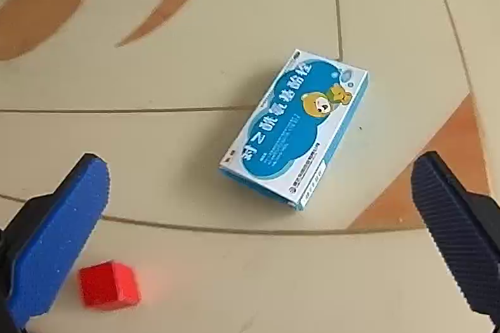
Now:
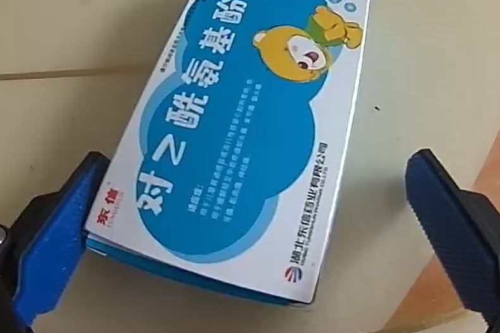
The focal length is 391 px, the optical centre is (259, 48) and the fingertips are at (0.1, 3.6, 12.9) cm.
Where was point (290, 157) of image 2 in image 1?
[303, 146]
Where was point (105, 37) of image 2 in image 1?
[235, 91]
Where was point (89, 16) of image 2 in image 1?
[227, 79]
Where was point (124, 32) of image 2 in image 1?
[246, 89]
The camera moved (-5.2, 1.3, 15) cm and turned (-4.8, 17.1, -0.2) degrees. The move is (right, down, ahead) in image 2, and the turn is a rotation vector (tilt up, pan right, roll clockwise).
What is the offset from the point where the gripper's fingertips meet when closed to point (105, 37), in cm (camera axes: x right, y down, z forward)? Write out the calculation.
Same point in image 1: (235, 91)
Lens distortion: small
With the camera's turn undone = (235, 91) rotated by (4.8, -17.1, 0.2) degrees = (112, 59)
Disparity in y = 59 − 37 = 22 px
Pixels from centre = 59 − 48 = 11 px
Depth = (focal length × move down − pixels from centre × move ahead) / disparity = (391 × 1.3 − 11 × 15) / 22 = (508.3 − 165) / 22 = 343.3 / 22 = 15.6 cm
Right of the camera ≈ -6.5 cm
Down from the camera ≈ -0.5 cm
Offset = (right, down, depth) − fingertips = (-6.5, -0.5, 15.6) − (0.1, 3.6, 12.9) = (-6.6, -4.1, 2.7) cm
If I closed now, would that point be between the fingertips? no
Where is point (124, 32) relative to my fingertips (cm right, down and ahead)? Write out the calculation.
Same point in image 1: (246, 89)
Lens distortion: small
With the camera's turn undone = (246, 89) rotated by (4.8, -17.1, 0.2) degrees = (125, 57)
Disparity in y = 57 − 32 = 25 px
Pixels from centre = 57 − 48 = 9 px
Depth = (focal length × move down − pixels from centre × move ahead) / disparity = (391 × 1.3 − 9 × 15) / 25 = (508.3 − 135) / 25 = 373.3 / 25 = 14.9 cm
Right of the camera ≈ -5.4 cm
Down from the camera ≈ -0.6 cm
Offset = (right, down, depth) − fingertips = (-5.4, -0.6, 14.9) − (0.1, 3.6, 12.9) = (-5.5, -4.2, 2.0) cm
If I closed now, would that point be between the fingertips? no
